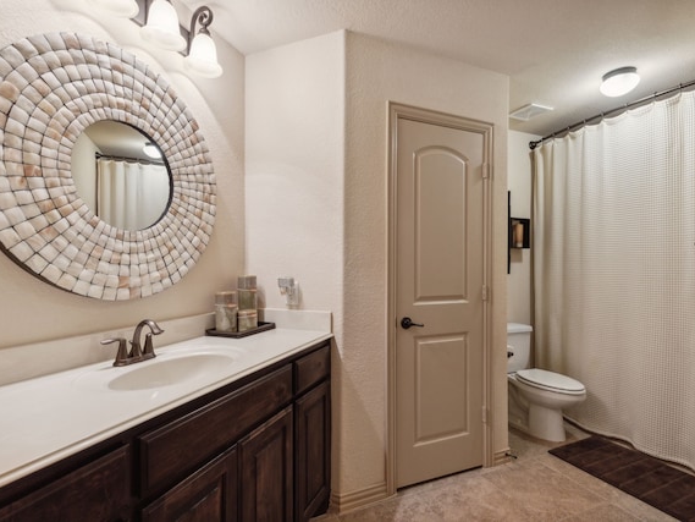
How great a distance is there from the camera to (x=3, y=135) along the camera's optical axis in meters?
1.01

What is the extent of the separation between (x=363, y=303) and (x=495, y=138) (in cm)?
134

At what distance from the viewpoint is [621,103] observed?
2596 mm

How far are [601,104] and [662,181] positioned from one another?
795 millimetres

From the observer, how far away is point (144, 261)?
1.43 meters

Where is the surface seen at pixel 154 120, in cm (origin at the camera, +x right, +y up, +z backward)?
(-82, 59, -147)

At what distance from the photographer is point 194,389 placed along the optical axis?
0.97m

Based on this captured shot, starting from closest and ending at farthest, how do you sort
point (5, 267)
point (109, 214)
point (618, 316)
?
point (5, 267) → point (109, 214) → point (618, 316)

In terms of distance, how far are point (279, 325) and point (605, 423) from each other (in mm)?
2429

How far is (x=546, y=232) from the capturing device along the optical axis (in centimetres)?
297

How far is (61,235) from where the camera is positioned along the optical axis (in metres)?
1.15

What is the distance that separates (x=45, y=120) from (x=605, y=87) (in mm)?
2979

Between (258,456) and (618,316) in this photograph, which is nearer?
(258,456)

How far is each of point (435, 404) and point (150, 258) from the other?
1.68m

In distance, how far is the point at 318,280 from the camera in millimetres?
1852

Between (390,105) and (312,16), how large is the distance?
1.87ft

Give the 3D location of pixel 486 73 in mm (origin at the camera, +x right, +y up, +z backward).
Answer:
(862, 1158, -2175)

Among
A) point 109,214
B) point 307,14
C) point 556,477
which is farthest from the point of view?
point 556,477

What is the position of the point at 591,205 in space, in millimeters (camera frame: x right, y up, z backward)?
(1823, 410, -2627)

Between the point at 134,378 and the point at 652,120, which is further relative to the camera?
the point at 652,120

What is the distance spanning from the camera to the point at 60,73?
1140mm

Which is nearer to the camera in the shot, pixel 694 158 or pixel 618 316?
pixel 694 158

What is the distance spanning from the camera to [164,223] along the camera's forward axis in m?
1.53
